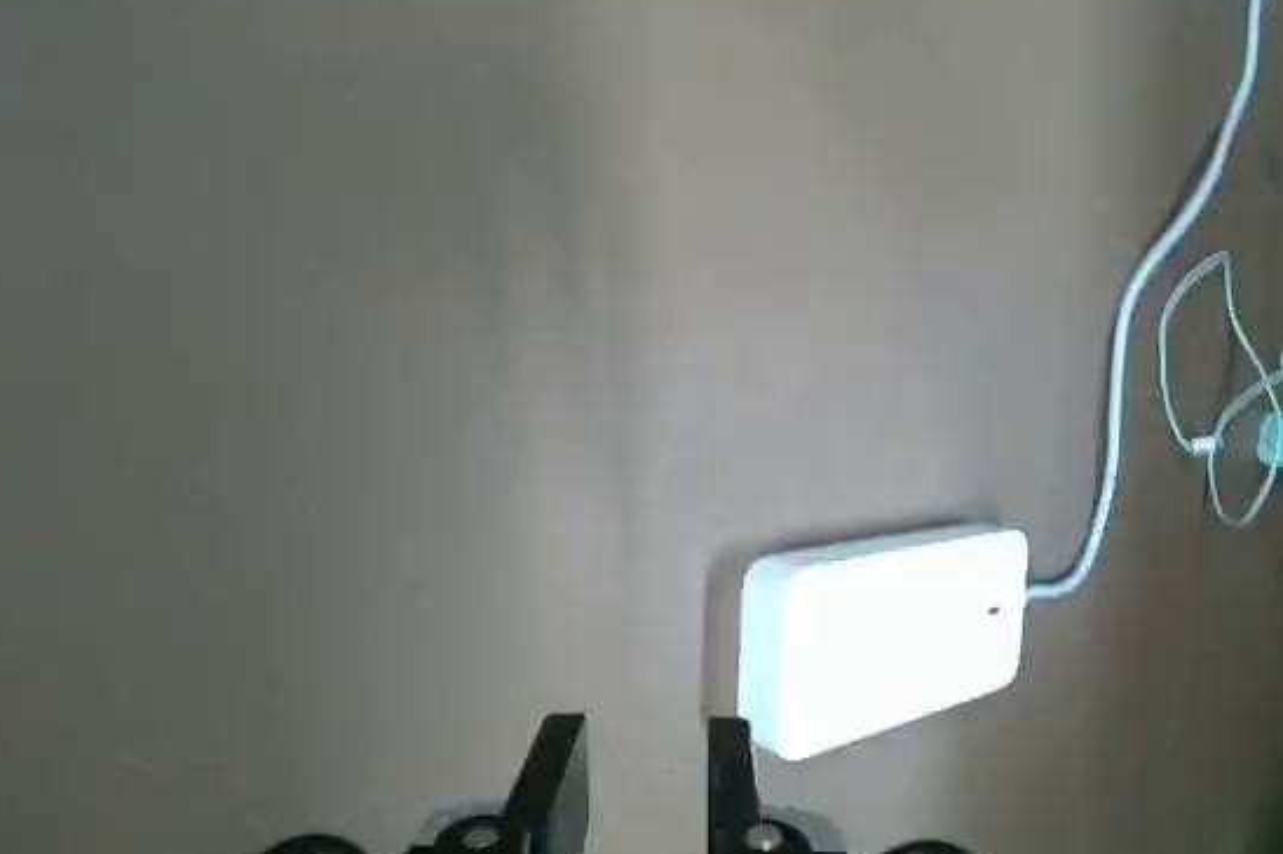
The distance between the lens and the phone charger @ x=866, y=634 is 41.9 centimetres.
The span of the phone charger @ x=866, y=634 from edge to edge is 9.2 centimetres.
